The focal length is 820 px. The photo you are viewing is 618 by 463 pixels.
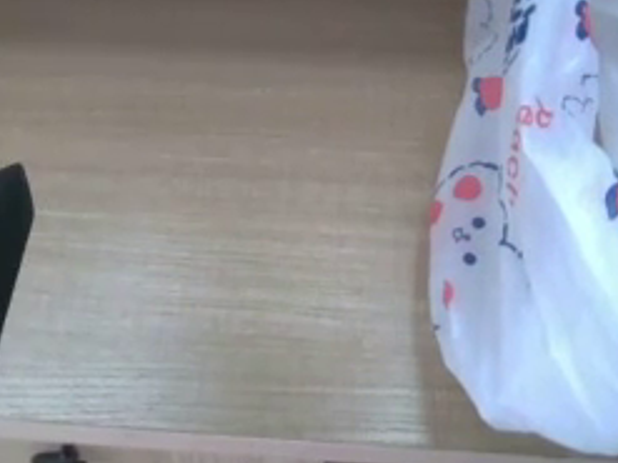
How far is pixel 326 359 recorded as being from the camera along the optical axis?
1.402 ft

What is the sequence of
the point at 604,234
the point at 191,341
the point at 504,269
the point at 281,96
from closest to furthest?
the point at 604,234
the point at 504,269
the point at 191,341
the point at 281,96

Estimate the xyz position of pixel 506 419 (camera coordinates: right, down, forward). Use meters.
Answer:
(0.085, 0.083, 0.373)

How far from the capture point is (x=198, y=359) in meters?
0.42

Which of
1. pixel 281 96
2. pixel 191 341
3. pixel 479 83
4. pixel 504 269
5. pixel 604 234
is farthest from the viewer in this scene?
pixel 281 96

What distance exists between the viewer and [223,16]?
562 mm

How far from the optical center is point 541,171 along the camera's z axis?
0.34 m

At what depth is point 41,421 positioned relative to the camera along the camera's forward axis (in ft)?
1.32

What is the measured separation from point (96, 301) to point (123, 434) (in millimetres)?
74

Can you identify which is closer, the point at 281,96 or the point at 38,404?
the point at 38,404

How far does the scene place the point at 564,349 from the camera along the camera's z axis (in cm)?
34.6

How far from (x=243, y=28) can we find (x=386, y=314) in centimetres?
22.8

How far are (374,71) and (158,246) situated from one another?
0.18 metres

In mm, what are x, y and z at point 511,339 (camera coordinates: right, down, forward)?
(86, 47, 367)

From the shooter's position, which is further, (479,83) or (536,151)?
(479,83)

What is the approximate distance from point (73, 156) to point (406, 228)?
0.20m

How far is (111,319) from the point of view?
1.420 ft

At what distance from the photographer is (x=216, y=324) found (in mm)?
435

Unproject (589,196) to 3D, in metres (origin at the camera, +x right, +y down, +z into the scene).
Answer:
(0.108, -0.013, 0.334)

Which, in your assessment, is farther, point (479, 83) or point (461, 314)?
point (479, 83)

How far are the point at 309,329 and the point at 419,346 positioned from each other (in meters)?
0.06

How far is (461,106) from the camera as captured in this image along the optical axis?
1.582 feet

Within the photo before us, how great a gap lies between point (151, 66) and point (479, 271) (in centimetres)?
25.8
